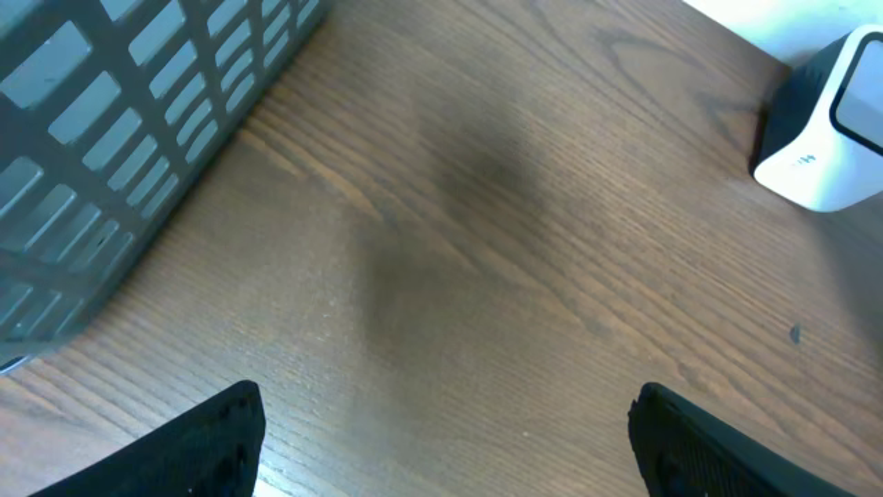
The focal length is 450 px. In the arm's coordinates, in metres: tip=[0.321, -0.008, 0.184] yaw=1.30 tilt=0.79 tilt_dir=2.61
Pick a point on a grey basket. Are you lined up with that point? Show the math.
Grey basket: pixel (135, 76)
Spot straight below the gripper: (361, 392)
Offset right in the image ≈ -0.098 m
Offset up in the image ≈ 0.108 m
Image right, in the arm's axes = (cos(yaw), sin(yaw)) = (cos(1.30), sin(1.30)) = (0.267, 0.964)
Image up, in the arm's axes = (-sin(yaw), cos(yaw)) = (-0.964, 0.267)
Move = offset right × image right + offset up × image up = -0.098 × (0.267, 0.964) + 0.108 × (-0.964, 0.267) = (-0.130, -0.066) m
Goal = tip + move = (0.321, -0.008) + (-0.130, -0.066) = (0.191, -0.074) m
Distance to move = √((-0.130)² + (-0.066)²) = 0.146 m
Lined up (within 0.02 m)? 0.146 ≥ 0.02, so no
